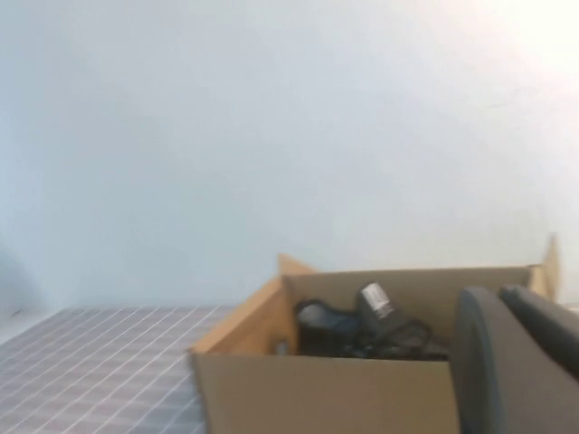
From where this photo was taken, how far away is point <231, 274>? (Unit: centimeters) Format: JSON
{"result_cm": 96.8}
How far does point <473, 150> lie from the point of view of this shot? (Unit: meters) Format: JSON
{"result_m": 0.737}
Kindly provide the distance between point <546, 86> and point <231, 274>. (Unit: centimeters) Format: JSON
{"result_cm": 57.1}
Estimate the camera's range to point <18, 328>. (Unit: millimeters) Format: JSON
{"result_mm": 1073}
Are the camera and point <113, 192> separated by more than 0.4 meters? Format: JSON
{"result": true}
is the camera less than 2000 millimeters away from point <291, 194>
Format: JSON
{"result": true}
